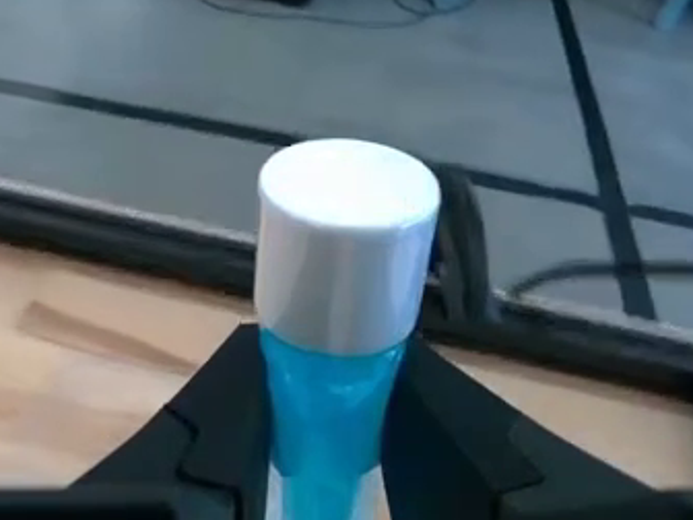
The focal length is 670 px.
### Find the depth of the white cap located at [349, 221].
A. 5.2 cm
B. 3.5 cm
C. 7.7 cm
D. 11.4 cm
C

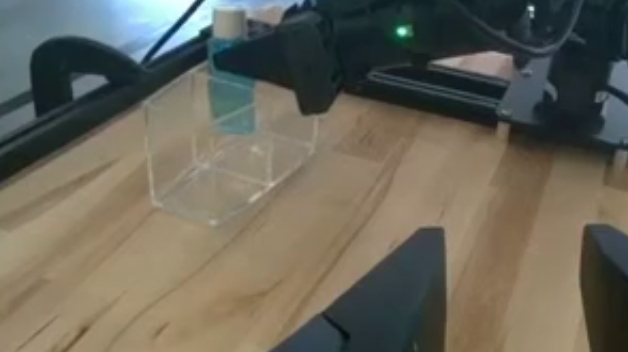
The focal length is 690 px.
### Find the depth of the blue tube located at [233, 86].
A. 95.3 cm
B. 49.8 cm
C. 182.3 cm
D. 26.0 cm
B

